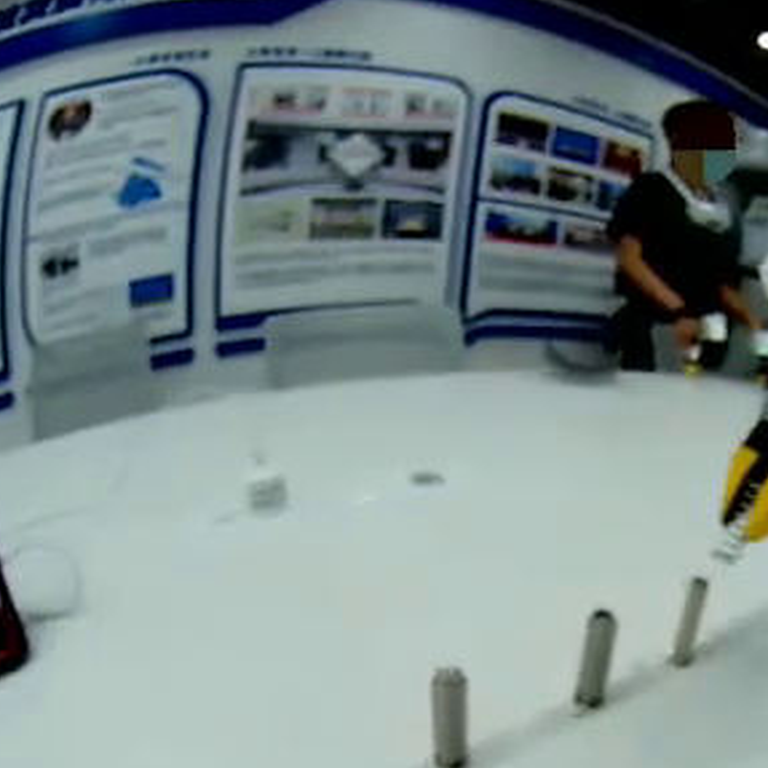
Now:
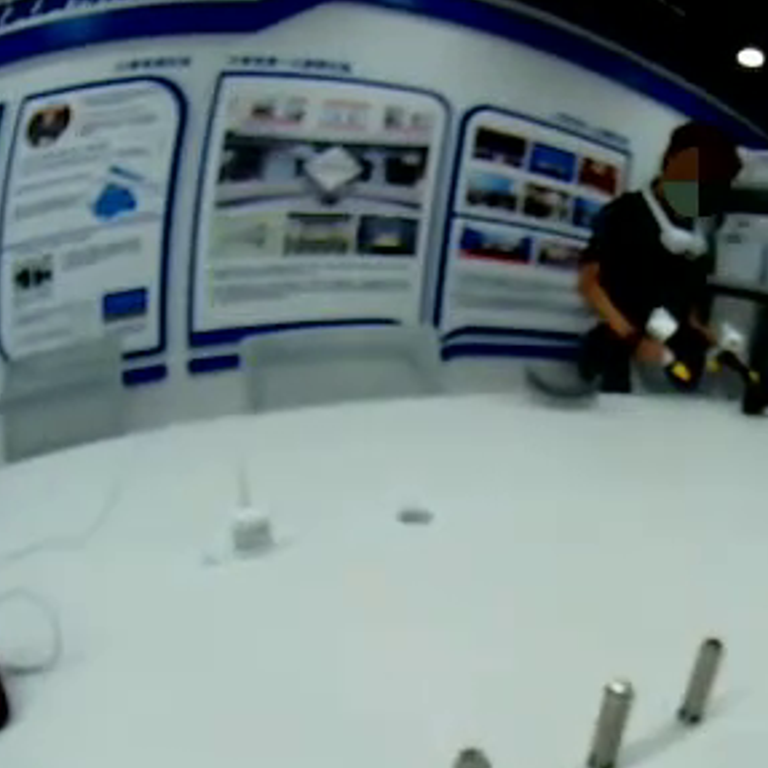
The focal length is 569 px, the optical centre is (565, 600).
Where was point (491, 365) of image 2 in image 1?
[515, 345]
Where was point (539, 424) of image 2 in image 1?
[555, 396]
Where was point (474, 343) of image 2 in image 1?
[500, 325]
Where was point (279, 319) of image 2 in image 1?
[305, 302]
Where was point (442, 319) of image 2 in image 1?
[469, 302]
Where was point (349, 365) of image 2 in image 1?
[371, 342]
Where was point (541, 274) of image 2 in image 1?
[567, 256]
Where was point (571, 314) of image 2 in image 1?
[597, 296]
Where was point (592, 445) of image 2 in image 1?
[609, 417]
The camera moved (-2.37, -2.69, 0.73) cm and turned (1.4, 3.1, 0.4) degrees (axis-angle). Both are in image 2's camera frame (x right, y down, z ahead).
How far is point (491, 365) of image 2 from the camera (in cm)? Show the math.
Match in image 1: (515, 345)
Lens distortion: too large to triangulate
Estimated depth ≈ 241.0 cm
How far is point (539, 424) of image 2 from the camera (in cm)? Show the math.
Match in image 1: (555, 396)
Lens distortion: too large to triangulate
Estimated depth ≈ 99.6 cm
